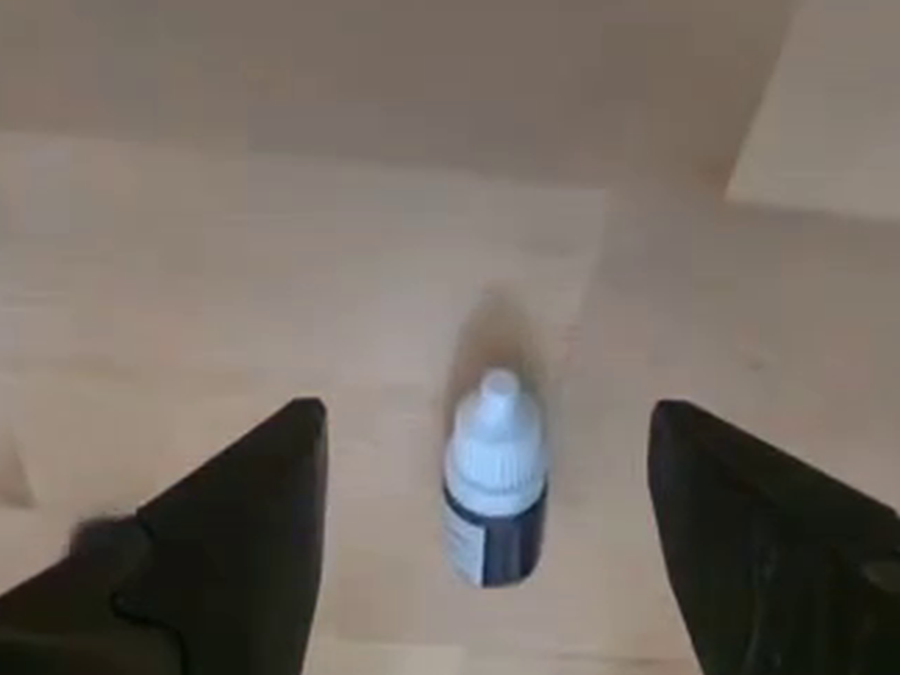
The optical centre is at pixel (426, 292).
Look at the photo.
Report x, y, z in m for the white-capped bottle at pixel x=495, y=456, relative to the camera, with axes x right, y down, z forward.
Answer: (0.012, 0.027, 0.146)
